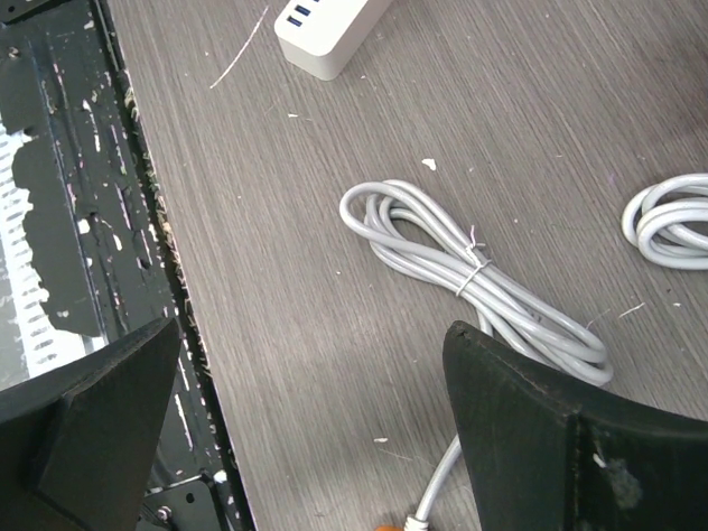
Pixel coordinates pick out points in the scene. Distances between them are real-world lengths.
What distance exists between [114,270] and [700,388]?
387mm

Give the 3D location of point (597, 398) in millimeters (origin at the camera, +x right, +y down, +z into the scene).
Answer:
(42, 23, 87)

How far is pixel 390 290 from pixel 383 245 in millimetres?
37

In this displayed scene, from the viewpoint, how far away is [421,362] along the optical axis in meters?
0.311

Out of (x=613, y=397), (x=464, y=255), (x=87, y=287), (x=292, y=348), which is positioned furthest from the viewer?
(x=87, y=287)

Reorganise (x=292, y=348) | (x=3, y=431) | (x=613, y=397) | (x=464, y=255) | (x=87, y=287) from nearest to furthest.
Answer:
(x=3, y=431), (x=613, y=397), (x=464, y=255), (x=292, y=348), (x=87, y=287)

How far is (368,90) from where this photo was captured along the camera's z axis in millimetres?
350

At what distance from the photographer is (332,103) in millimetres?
352

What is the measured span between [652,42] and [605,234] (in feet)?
0.438

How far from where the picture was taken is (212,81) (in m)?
0.369

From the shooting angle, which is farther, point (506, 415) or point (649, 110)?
point (649, 110)

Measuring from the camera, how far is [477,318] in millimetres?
311

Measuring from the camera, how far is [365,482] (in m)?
0.301

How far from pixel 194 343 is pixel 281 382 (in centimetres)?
7.2

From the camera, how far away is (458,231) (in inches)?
11.92

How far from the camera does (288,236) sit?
13.29 inches

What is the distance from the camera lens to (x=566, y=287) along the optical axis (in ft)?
1.012

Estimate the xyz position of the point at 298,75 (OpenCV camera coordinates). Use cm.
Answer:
(-4.2, -14.1, 36.0)

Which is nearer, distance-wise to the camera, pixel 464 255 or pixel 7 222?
pixel 464 255

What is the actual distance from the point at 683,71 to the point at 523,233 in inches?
5.71

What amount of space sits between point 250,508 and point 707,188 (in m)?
0.328

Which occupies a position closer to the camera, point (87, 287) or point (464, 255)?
point (464, 255)

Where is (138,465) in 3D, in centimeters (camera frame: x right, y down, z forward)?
(-5.3, 4.9, 11.3)
